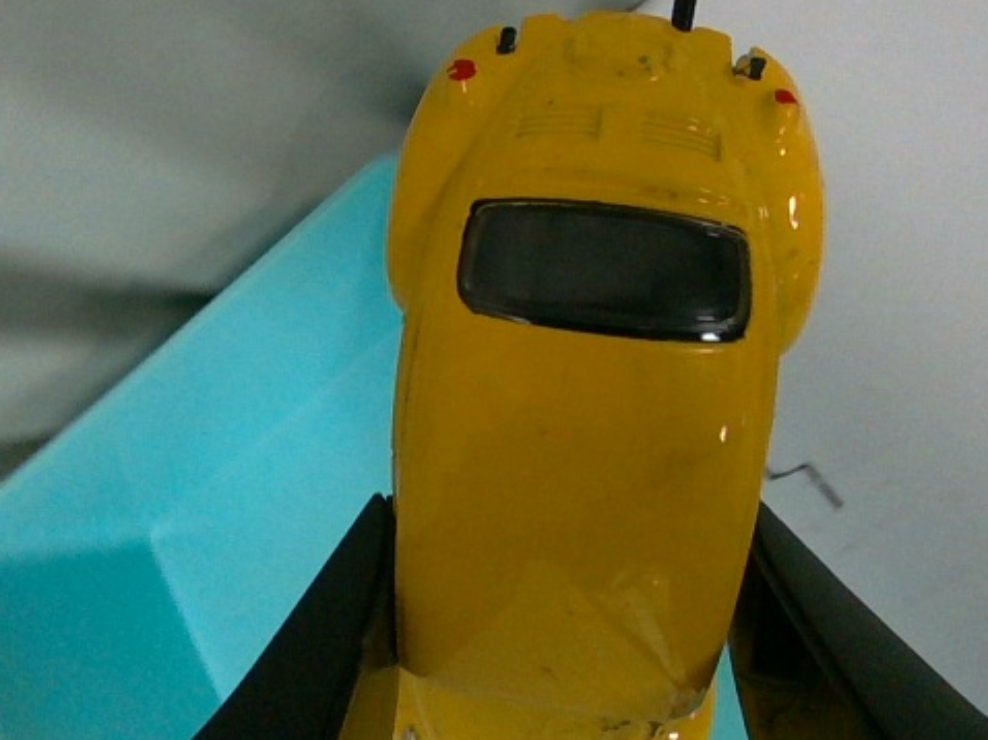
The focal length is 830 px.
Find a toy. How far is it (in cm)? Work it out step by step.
Location: (606, 222)
Endpoints: (395, 398), (774, 398)
Span in pixels = 774 - 395 = 379 px
Actual span ~ 3.5 cm
Distance from the camera = focal length * actual span / span in pixels = 830 * 3.5 / 379 = 7.7 cm
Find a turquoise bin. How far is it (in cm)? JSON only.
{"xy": [129, 573], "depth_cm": 36.8}
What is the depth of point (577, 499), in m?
0.074
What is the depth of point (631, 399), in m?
0.072
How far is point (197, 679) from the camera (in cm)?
36.4
